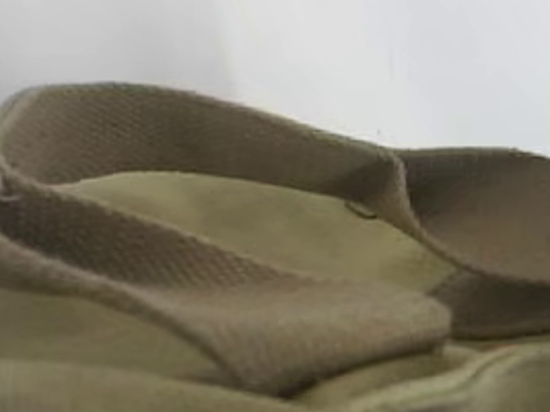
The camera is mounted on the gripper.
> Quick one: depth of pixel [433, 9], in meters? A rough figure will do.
About 0.47 meters
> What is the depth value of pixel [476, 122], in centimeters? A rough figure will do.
About 48 centimeters
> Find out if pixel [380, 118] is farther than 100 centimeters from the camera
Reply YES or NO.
NO
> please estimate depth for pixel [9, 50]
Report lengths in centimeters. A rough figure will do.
About 33 centimeters
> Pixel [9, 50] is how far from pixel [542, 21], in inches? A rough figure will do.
About 12 inches
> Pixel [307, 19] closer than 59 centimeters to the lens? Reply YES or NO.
YES
